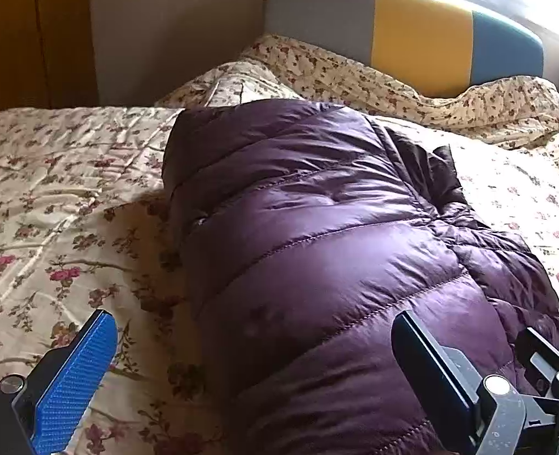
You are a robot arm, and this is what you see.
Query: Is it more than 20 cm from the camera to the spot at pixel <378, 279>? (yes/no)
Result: no
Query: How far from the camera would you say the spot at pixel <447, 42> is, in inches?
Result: 36.9 in
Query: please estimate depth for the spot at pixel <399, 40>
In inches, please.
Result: 37.6 in
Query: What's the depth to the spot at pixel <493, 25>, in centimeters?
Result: 89.5 cm
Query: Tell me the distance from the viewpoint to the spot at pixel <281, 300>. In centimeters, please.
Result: 16.0 cm
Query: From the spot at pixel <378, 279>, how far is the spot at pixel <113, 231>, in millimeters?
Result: 258 mm
